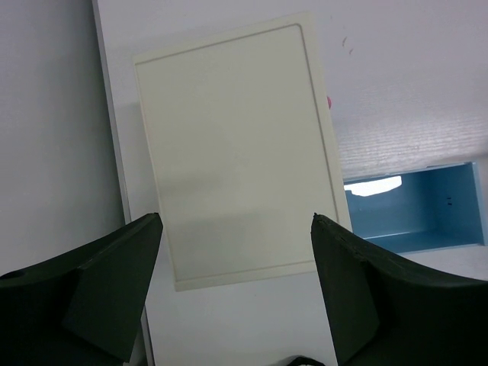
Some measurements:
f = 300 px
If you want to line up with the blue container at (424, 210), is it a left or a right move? Should be right.
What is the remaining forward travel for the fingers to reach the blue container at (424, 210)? Looks like 4.1 inches.
